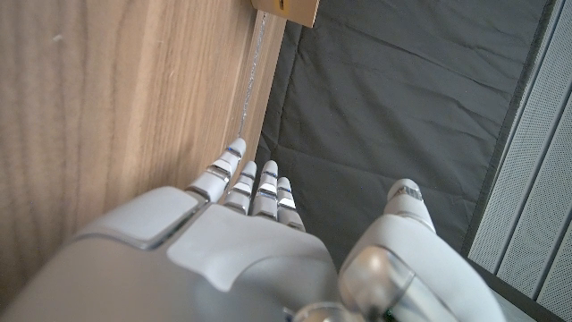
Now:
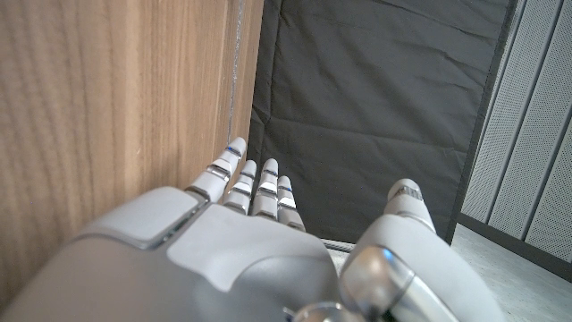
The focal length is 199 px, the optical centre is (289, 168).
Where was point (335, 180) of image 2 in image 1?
[336, 214]
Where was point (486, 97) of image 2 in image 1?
[499, 148]
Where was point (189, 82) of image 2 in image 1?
[194, 135]
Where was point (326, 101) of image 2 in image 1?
[334, 136]
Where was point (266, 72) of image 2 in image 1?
[278, 102]
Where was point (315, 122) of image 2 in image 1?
[322, 155]
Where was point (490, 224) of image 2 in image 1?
[498, 275]
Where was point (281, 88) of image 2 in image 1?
[290, 119]
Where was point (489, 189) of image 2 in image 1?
[499, 238]
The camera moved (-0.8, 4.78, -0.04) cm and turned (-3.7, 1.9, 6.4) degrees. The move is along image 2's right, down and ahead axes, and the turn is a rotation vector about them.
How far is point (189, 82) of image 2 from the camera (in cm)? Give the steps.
Same point in image 1: (194, 135)
Lens distortion: small, but non-square pixels can throw off triangulation
Depth ≈ 20.2 cm
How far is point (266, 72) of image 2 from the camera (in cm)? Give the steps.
Same point in image 1: (278, 102)
Lens distortion: small, but non-square pixels can throw off triangulation
Depth ≈ 61.5 cm
